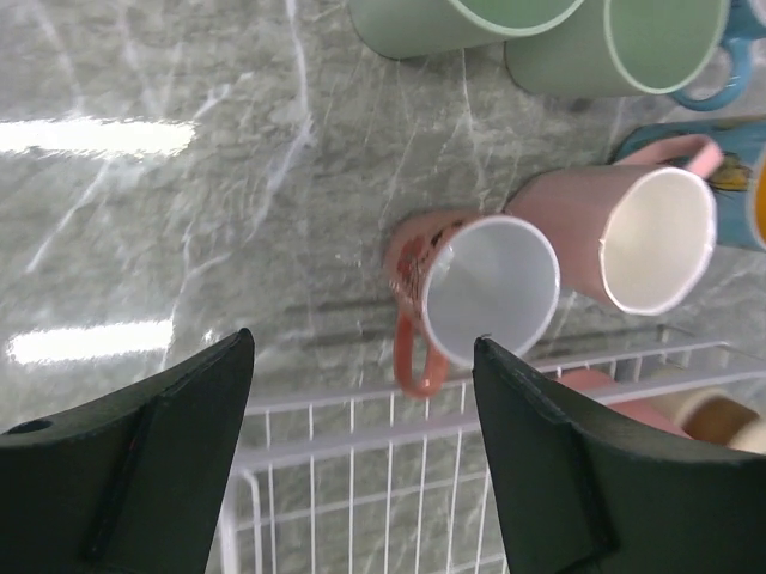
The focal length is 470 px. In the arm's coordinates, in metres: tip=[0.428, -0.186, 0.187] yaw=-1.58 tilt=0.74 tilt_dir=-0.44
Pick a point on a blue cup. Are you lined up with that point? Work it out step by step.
Blue cup: at (746, 26)
Where the gripper would land if lowered vertically: (282, 261)
Gap right in the image ≈ 0.250 m
Gap up in the image ≈ 0.138 m
Image right, in the arm's axes = (cos(yaw), sin(yaw)) = (cos(-1.58), sin(-1.58)) = (-0.009, -1.000)
Image up, in the arm's axes = (-sin(yaw), cos(yaw)) = (1.000, -0.009)
Move = gap right × image right + gap up × image up = 0.250 × (-0.009, -1.000) + 0.138 × (1.000, -0.009) = (0.136, -0.251) m
New position = tip + move = (0.428, -0.186) + (0.136, -0.251) = (0.564, -0.437) m
Length of the move = √(0.136² + (-0.251)²) = 0.285 m
Lined up (within 0.02 m)? 0.285 ≥ 0.02, so no
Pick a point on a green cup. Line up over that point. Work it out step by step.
Green cup: at (663, 56)
Where the gripper would land if lowered vertically: (282, 261)
Gap right in the image ≈ 0.200 m
Gap up in the image ≈ 0.121 m
Image right, in the arm's axes = (cos(yaw), sin(yaw)) = (cos(-1.58), sin(-1.58)) = (-0.009, -1.000)
Image up, in the arm's axes = (-sin(yaw), cos(yaw)) = (1.000, -0.009)
Move = gap right × image right + gap up × image up = 0.200 × (-0.009, -1.000) + 0.121 × (1.000, -0.009) = (0.119, -0.201) m
New position = tip + move = (0.428, -0.186) + (0.119, -0.201) = (0.547, -0.387) m
Length of the move = √(0.119² + (-0.201)²) = 0.234 m
Lined up before the move (within 0.02 m)? 0.234 ≥ 0.02, so no
